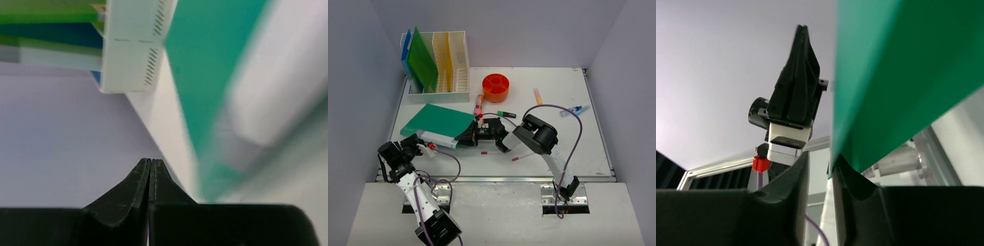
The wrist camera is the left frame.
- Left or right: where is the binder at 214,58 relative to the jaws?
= right
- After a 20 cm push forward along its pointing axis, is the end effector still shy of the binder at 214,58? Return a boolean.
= false
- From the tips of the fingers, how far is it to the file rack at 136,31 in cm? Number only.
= 26.8
